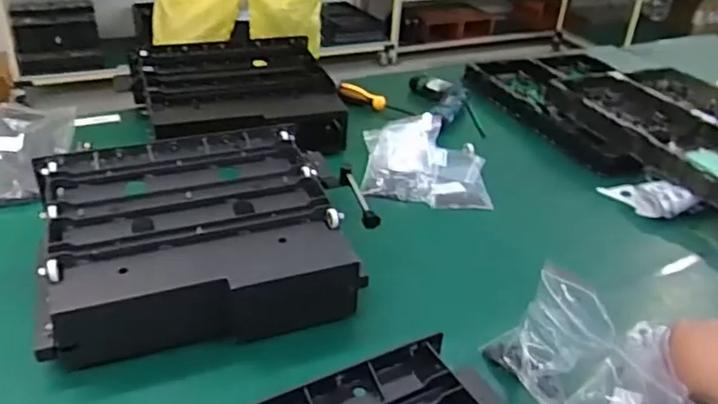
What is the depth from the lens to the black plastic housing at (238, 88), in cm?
115.6
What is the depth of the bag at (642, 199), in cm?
100.1
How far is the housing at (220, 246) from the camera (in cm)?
78.8
